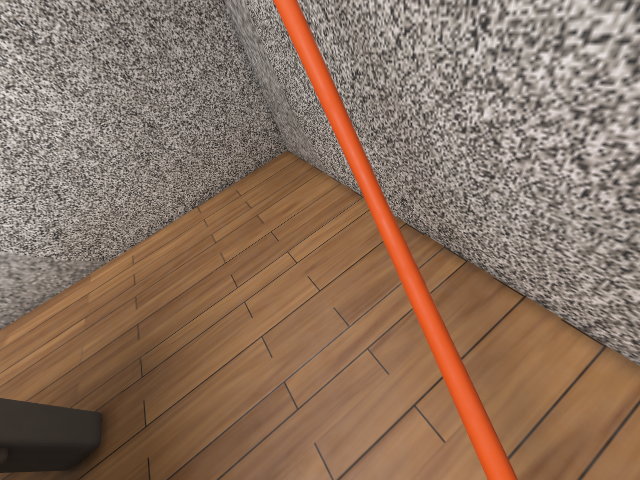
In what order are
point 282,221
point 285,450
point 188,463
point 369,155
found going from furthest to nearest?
point 282,221 → point 369,155 → point 188,463 → point 285,450

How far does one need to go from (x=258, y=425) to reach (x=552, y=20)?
0.818 metres

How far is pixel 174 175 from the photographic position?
44.29 inches

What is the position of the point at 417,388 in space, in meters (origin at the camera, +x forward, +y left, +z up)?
(0.515, -0.201, -0.306)

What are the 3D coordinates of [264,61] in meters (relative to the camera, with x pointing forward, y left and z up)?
(0.940, 0.208, 0.670)

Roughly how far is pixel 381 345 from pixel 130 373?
73.6 cm

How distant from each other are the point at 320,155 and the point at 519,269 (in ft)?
2.551

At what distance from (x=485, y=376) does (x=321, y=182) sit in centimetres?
84.0

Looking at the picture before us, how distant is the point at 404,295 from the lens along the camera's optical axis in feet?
2.130

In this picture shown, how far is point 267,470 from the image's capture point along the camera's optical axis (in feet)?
1.645

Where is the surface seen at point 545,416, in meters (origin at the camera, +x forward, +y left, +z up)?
(0.437, -0.394, -0.308)

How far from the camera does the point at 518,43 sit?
12.46 inches

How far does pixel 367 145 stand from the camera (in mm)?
720

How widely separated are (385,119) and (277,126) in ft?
2.671

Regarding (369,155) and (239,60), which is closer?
(369,155)

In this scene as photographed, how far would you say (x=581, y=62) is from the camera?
0.925 ft

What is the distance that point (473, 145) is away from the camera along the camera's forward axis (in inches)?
17.72

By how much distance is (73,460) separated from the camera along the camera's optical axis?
1.973ft

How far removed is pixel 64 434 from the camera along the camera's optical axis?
1.879 feet

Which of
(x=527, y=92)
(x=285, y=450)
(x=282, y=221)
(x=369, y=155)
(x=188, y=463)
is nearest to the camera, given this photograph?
(x=527, y=92)

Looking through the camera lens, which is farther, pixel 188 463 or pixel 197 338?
pixel 197 338

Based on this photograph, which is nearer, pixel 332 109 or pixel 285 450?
pixel 332 109

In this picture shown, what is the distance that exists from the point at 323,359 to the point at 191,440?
1.153 feet
